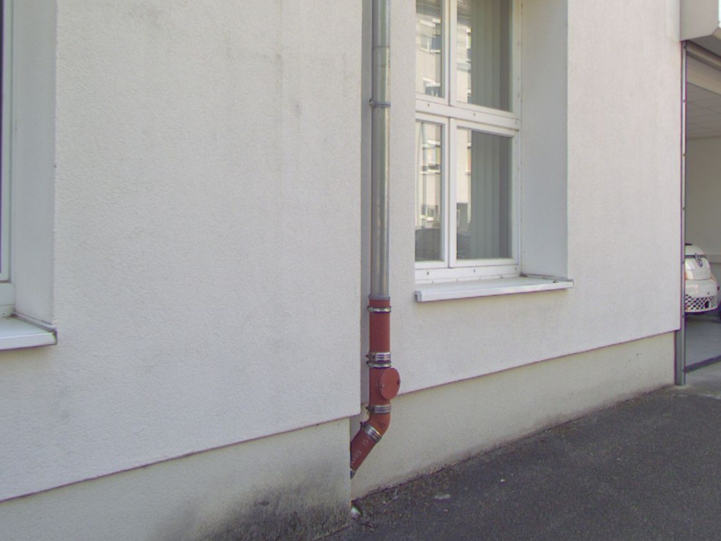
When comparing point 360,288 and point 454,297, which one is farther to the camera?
point 454,297

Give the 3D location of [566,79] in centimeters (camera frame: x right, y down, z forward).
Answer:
(155, -139, 526)

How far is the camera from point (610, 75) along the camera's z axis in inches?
225

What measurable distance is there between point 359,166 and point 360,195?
154mm

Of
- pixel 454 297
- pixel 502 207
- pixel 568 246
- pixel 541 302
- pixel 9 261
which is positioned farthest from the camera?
pixel 502 207

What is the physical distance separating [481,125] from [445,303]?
1602 millimetres

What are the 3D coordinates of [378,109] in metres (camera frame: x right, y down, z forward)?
(0.09, -0.84, 3.68)

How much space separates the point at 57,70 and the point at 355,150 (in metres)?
1.55

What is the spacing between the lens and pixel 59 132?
237 cm

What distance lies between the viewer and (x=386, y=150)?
3.64 meters

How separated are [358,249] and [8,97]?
1757 millimetres

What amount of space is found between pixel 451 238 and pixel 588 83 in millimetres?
1706

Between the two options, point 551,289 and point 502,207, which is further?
point 502,207

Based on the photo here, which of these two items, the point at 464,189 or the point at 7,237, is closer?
the point at 7,237

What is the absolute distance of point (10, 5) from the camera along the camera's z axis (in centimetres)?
254

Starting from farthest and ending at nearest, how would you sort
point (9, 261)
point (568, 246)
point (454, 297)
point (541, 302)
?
point (568, 246) > point (541, 302) > point (454, 297) > point (9, 261)

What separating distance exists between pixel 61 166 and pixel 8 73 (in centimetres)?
60

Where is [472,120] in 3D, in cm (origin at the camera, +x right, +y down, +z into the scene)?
(82, -107, 509)

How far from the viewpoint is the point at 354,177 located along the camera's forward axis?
137 inches

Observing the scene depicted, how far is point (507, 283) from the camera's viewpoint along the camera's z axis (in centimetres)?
458

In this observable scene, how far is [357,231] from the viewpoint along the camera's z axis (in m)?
3.72

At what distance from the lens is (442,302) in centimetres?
424

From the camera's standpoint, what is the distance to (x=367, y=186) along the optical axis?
3739mm
